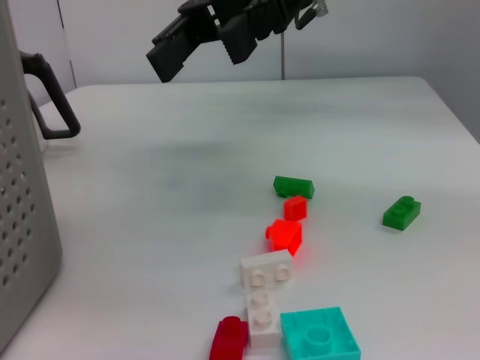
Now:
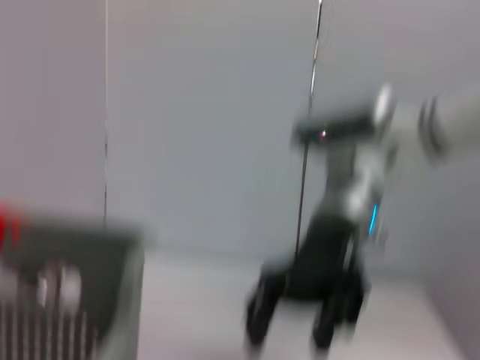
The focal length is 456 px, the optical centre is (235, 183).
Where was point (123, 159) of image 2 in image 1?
out of view
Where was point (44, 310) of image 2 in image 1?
out of view
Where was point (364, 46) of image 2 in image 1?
out of view
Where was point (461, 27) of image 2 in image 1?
out of view
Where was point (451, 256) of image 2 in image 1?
[459, 33]
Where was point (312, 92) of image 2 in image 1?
out of view
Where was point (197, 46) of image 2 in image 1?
out of view
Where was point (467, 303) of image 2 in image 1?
[477, 86]
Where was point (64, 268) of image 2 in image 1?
out of view
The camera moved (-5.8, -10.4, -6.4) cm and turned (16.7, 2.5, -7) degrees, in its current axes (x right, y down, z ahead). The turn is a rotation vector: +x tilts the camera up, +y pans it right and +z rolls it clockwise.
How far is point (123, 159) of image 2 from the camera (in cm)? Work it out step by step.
In image 1: out of view, so can't triangulate
Depth ≈ 90.9 cm
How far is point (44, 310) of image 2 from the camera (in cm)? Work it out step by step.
In image 1: out of view, so can't triangulate
Depth ≈ 36.8 cm
